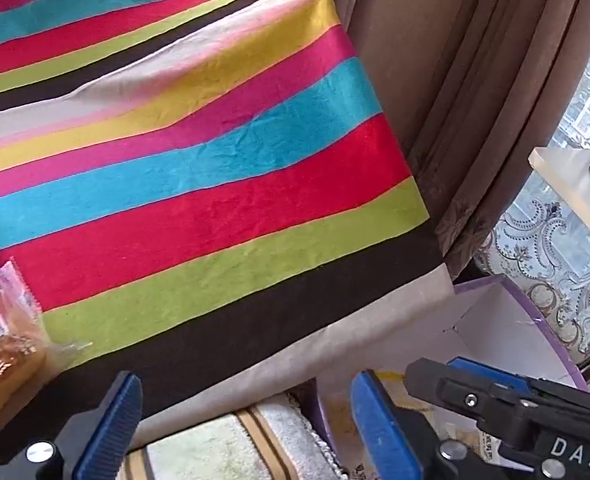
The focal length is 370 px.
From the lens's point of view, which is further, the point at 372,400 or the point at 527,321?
the point at 527,321

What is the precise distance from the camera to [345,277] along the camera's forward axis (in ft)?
0.933

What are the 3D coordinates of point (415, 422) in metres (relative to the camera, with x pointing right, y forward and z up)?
(0.033, 0.086, -0.046)

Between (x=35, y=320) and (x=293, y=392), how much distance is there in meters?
0.173

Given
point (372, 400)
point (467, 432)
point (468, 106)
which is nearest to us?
point (372, 400)

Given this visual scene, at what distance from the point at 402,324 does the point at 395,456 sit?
7.96 inches

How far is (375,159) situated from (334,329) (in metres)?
0.180

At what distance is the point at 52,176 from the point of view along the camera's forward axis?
277 millimetres

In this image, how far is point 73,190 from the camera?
27.2 cm

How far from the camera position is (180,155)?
13.31 inches

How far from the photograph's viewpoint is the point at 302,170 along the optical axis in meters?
0.358

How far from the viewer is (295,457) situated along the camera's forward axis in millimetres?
168

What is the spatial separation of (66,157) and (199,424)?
0.271 meters

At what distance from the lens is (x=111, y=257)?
9.33 inches

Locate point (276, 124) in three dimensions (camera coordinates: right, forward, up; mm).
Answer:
(-17, 368, 118)

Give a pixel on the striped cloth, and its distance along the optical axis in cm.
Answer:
(141, 140), 34.1 cm

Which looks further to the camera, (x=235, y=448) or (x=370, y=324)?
(x=370, y=324)

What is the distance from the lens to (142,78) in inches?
14.70
